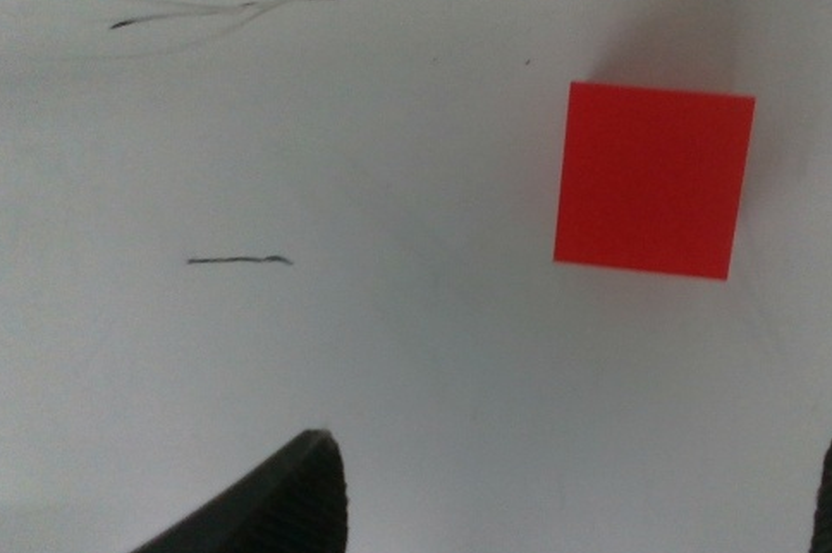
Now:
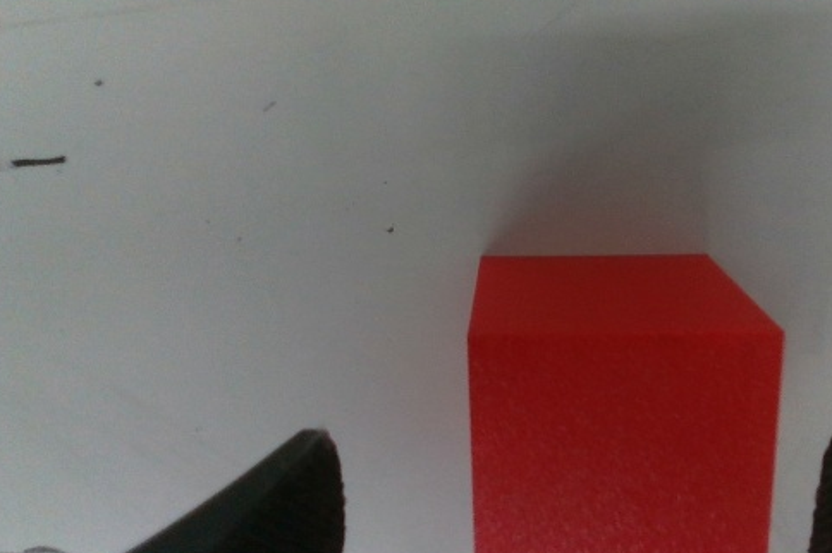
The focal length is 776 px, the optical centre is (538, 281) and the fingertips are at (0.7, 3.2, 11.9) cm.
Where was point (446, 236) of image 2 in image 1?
[562, 69]
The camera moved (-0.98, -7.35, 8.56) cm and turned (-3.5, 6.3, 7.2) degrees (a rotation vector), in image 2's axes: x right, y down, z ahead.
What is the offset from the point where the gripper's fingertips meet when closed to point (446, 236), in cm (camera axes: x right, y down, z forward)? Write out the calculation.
In image 1: (562, 69)
Lens distortion: small
Corrected for the turn = (562, 69) rotated by (3.5, -6.3, -7.2) degrees = (446, 20)
Shift in y = 20 - 236 = -216 px
Pixels from centre = 20 - 281 = -261 px
Depth = (focal length · move down - pixels from centre · move ahead) / shift = (776 · (-7.35) - (-261) · 8.56) / (-216) = (-5703.6 - (-2234.16)) / (-216) = -3469.44 / (-216) = 16.1 cm
Right of the camera = (x - centre x) · depth / focal length = (446 - 538) · 16.1 / 776 = -1.9 cm
Down from the camera = (y - centre y) · depth / focal length = (236 - 281) · 16.1 / 776 = -0.9 cm
Offset = (right, down, depth) - fingertips = (-1.9, -0.9, 16.1) - (0.7, 3.2, 11.9) = (-2.6, -4.1, 4.2) cm
Between the fingers? no
